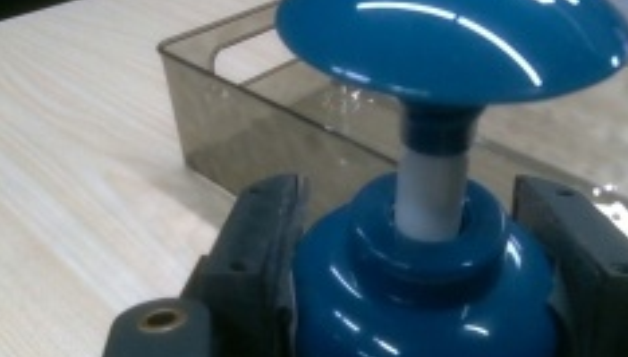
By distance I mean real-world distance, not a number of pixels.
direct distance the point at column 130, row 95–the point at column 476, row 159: 25 cm
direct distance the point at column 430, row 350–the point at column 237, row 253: 3 cm
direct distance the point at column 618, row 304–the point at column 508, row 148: 31 cm
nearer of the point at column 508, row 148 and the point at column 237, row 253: the point at column 237, row 253
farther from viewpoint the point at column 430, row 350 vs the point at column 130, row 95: the point at column 130, row 95
